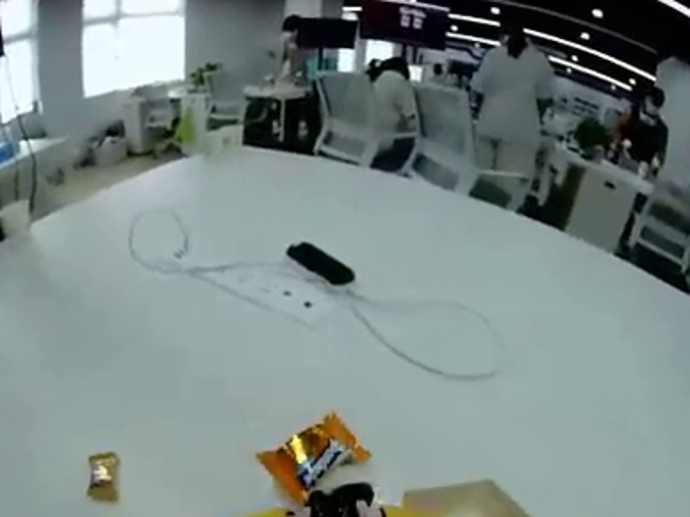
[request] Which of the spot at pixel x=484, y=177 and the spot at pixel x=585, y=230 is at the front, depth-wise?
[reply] the spot at pixel x=484, y=177
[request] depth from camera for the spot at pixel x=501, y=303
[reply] roughly 48.8 cm
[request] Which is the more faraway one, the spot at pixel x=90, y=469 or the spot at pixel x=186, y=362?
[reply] the spot at pixel x=186, y=362
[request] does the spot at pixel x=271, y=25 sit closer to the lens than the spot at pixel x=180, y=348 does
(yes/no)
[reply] no
